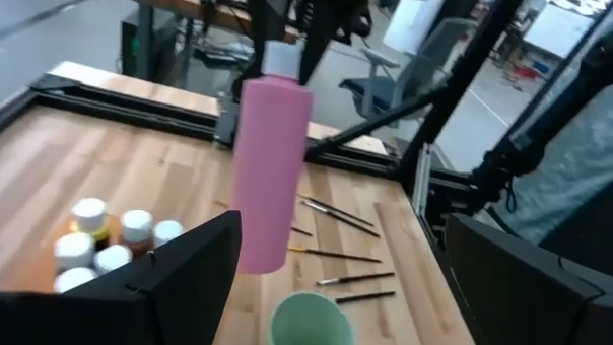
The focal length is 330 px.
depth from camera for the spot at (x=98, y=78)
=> Around 69.6 cm
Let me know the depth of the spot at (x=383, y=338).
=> Around 43.1 cm
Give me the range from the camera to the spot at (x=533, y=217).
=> Around 215.6 cm
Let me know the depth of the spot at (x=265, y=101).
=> Around 21.7 cm
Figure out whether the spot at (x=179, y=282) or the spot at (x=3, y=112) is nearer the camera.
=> The spot at (x=179, y=282)
